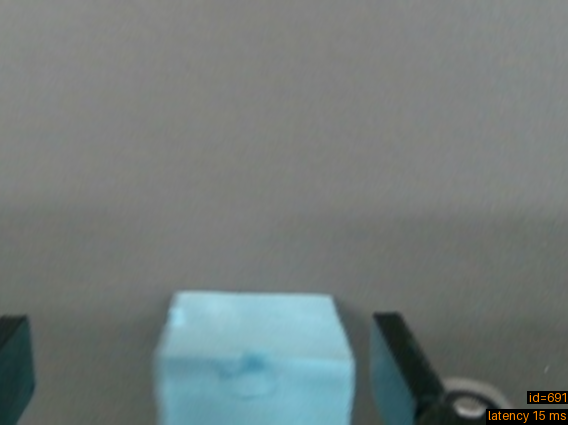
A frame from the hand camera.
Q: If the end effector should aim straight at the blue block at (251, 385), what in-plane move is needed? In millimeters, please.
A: 14 right and 21 down
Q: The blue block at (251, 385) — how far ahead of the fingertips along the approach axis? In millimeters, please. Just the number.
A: 21
